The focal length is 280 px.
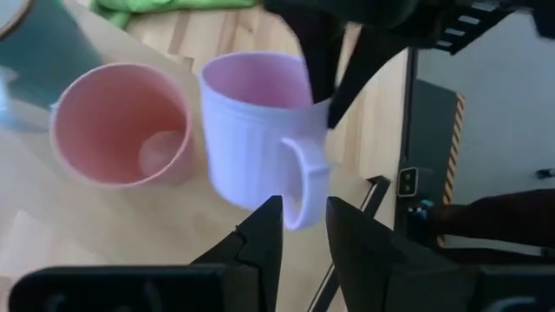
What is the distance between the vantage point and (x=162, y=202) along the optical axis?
26.7cm

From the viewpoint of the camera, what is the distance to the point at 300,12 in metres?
0.119

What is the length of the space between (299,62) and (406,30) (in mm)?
94

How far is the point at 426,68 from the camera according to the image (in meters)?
1.508

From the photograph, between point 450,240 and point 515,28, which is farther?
point 515,28

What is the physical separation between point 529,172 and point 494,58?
0.668m

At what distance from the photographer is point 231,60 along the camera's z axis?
19.4 cm

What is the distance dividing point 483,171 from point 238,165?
168.2 centimetres

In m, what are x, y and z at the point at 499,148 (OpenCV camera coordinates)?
(1.180, -0.057, 1.491)

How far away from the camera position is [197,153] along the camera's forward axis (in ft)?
0.920

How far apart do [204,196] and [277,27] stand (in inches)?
13.59

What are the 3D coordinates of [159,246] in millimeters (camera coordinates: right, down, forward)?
(-112, 81, 260)

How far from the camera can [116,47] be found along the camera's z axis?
29.1 centimetres

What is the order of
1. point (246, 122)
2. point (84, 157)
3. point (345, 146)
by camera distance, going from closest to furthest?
point (246, 122)
point (84, 157)
point (345, 146)

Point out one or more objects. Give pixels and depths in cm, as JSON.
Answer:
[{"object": "salmon cup", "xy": [121, 121], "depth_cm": 21.8}, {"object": "lilac mug", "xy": [251, 130], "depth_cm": 15.0}]

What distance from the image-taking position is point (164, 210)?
266mm

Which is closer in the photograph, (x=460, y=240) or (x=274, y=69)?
(x=274, y=69)

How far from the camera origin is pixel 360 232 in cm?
7.4
